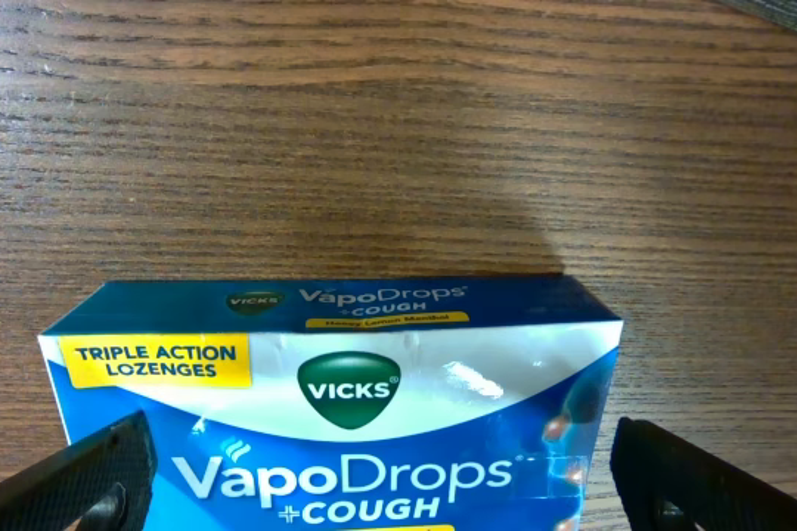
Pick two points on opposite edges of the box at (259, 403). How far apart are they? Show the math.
Actual span ≈ 10.8 cm
Edges: (58, 403), (602, 403)
Span in the image = 602 - 58 = 544 px
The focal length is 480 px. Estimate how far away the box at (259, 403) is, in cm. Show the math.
Distance = focal length · actual span / span in the image = 480 · 10.8 / 544 = 9.5 cm
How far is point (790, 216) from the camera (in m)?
0.123
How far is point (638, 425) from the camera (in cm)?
8.8
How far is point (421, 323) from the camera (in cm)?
9.3
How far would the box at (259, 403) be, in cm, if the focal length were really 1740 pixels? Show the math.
Distance = focal length · actual span / span in the image = 1740 · 10.8 / 544 = 34.5 cm
